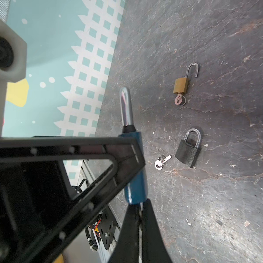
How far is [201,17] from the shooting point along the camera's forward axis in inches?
9.41

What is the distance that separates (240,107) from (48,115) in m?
0.65

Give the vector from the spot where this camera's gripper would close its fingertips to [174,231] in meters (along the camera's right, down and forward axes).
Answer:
(0.060, 0.094, 0.127)

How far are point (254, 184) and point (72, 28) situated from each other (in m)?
0.73

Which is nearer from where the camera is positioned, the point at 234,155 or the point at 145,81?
the point at 234,155

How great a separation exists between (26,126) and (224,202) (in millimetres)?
671

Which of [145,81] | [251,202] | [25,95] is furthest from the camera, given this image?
[25,95]

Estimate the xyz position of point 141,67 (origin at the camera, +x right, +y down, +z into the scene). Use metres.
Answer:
(0.027, -0.162, 0.391)

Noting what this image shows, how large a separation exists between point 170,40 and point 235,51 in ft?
0.51

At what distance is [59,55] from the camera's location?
23.55 inches

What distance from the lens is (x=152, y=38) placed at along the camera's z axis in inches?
14.41

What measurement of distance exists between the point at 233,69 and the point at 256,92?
0.04 metres

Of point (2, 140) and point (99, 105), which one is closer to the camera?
point (2, 140)

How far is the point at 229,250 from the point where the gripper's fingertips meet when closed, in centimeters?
14.1

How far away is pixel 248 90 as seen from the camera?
0.16 metres

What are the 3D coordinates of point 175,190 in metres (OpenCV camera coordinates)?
(0.070, 0.088, 0.234)

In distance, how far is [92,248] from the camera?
448mm

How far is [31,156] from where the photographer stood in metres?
0.07

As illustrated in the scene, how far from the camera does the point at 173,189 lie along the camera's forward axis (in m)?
0.24

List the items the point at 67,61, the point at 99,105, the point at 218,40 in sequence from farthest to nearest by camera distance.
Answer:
the point at 99,105, the point at 67,61, the point at 218,40

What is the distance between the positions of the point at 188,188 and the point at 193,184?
0.01 m

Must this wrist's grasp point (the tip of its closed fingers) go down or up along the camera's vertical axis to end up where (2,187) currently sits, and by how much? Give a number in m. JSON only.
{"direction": "up", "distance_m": 0.024}

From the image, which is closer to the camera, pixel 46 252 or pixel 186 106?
pixel 46 252

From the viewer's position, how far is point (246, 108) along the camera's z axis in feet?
0.53

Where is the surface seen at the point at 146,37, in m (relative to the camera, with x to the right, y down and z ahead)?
(0.043, -0.242, 0.392)

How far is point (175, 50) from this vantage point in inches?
11.18

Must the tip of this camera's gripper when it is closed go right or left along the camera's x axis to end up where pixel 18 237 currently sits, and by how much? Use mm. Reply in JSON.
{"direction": "left", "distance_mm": 53}
